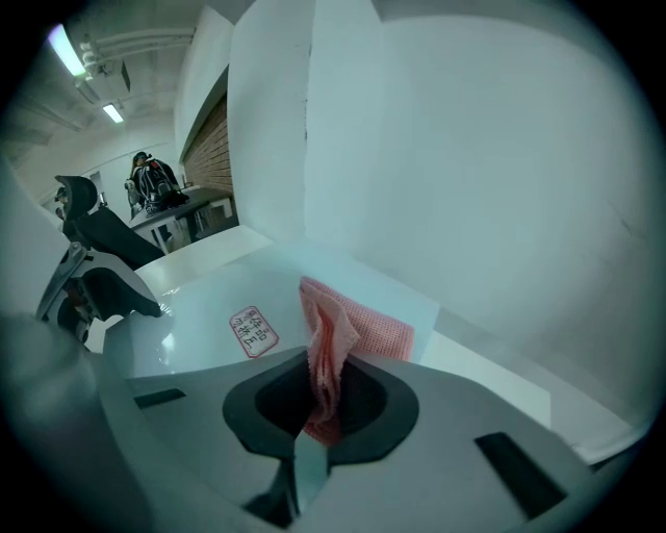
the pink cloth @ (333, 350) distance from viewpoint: 97 mm
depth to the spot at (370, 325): 119 mm
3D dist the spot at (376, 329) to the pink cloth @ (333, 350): 40 mm
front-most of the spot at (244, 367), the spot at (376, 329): the spot at (244, 367)
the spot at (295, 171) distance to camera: 233 mm
